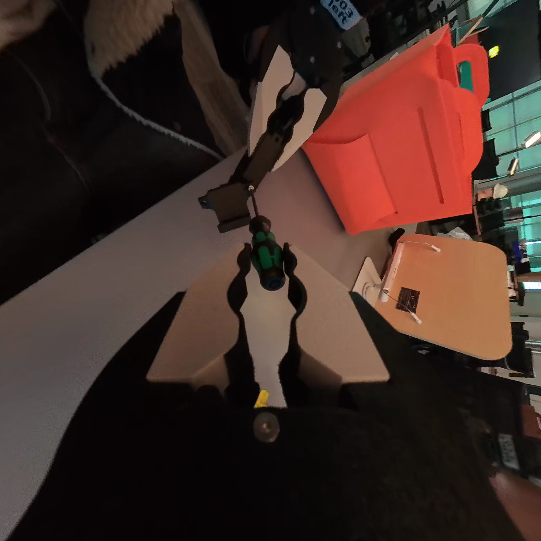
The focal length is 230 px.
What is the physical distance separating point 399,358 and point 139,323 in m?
0.295

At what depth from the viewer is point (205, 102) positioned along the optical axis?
1.202 m

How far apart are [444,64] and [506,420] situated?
1091 mm

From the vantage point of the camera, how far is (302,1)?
215 millimetres

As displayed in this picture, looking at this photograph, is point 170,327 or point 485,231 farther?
point 485,231

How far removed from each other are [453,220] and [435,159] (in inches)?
195.51

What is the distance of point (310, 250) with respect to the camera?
1.757 ft

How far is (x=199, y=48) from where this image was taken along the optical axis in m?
1.195

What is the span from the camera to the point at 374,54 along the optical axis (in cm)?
200.3

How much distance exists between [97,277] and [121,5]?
0.267 meters

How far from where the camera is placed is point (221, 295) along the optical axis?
0.303 ft

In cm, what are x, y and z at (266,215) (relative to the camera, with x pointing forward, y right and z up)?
(44.7, -0.9, 10.9)

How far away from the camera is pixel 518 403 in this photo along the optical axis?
2.547 feet

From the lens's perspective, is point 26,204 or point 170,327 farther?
point 26,204

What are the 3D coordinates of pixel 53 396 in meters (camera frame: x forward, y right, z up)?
(0.224, -0.215, -0.124)

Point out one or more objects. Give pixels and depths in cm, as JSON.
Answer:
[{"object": "red bag", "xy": [395, 140], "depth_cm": 43.1}]

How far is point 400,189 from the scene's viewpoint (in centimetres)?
48.6

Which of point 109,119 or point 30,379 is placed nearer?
point 30,379
